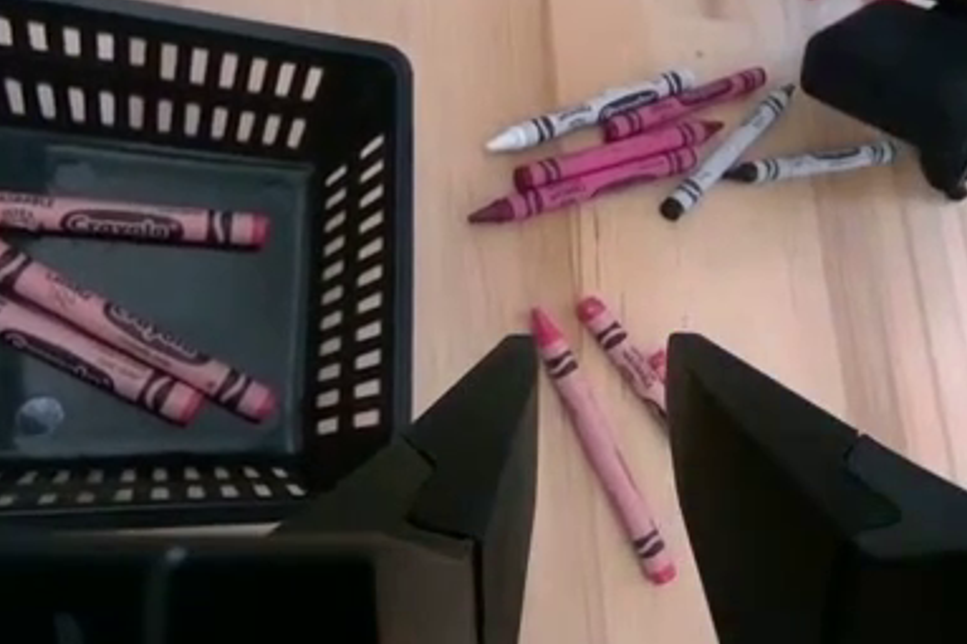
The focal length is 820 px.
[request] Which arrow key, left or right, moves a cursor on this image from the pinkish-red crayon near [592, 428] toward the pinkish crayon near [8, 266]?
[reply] Left
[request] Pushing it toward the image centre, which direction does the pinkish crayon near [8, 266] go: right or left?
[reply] Right
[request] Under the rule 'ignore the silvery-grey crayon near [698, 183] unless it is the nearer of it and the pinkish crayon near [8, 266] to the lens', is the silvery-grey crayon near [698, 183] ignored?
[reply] Yes
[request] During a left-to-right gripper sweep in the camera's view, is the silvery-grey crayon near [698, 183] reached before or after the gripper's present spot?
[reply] After
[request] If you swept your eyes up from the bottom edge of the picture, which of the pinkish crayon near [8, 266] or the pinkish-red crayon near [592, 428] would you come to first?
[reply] The pinkish-red crayon
